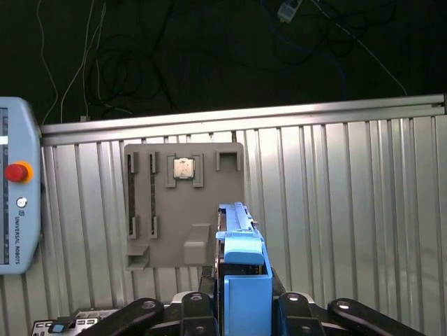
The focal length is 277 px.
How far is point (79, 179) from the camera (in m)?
0.490
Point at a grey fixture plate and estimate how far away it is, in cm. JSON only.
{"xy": [183, 203], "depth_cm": 48.4}
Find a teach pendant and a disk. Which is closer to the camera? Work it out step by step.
Teach pendant: at (14, 210), depth ≈ 45.4 cm
Disk: at (241, 241), depth ≈ 12.5 cm
Compare the depths: 12.5 < 45.4
Closer to the camera: disk
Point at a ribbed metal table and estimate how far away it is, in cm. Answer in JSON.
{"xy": [335, 210], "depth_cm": 49.8}
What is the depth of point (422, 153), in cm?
49.7
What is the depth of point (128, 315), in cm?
9.4
